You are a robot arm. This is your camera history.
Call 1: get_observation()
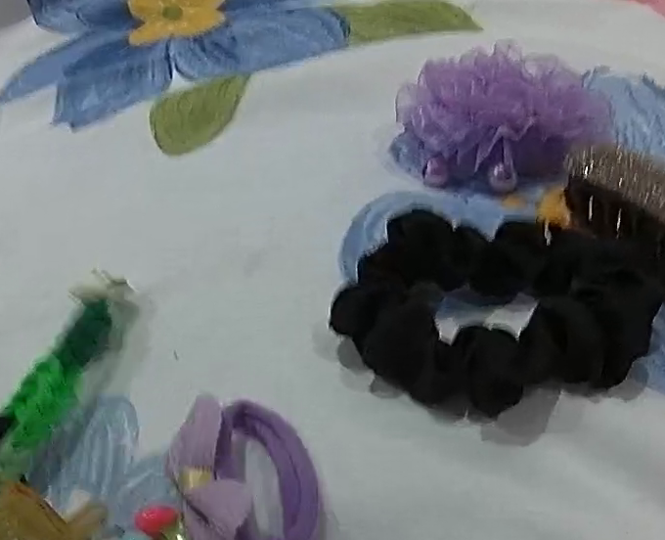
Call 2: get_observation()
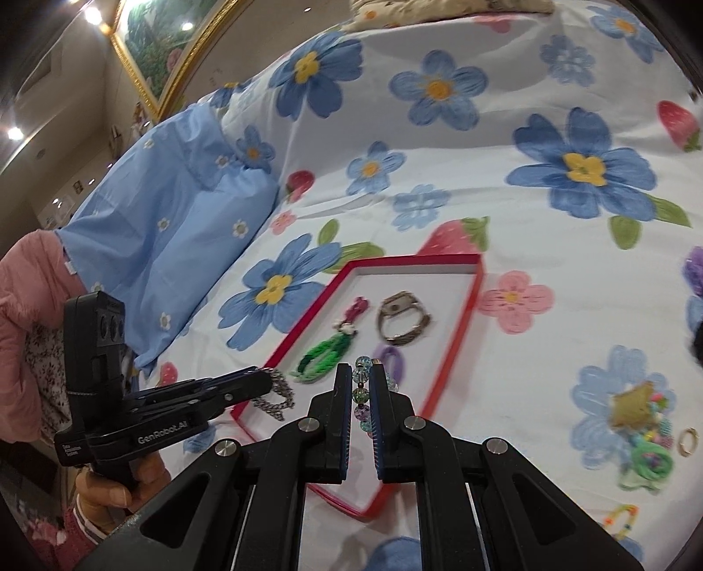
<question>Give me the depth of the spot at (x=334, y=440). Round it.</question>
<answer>7 centimeters.</answer>
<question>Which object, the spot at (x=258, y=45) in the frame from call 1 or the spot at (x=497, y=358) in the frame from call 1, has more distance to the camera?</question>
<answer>The spot at (x=258, y=45) in the frame from call 1.</answer>
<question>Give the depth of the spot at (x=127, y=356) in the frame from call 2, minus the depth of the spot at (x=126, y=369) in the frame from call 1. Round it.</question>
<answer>45 centimeters.</answer>
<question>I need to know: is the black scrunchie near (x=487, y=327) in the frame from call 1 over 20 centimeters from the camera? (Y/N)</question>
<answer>N.</answer>
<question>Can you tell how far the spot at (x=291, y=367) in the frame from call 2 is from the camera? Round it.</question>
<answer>33 centimeters.</answer>
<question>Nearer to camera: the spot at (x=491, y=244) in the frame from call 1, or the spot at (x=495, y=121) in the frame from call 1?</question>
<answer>The spot at (x=491, y=244) in the frame from call 1.</answer>
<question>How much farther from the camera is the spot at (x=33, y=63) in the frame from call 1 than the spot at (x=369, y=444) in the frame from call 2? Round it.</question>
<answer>20 centimeters.</answer>
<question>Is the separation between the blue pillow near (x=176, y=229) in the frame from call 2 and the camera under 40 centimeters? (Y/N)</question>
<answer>N.</answer>
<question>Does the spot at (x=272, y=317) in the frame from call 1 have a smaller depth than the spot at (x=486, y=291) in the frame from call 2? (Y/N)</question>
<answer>Y.</answer>
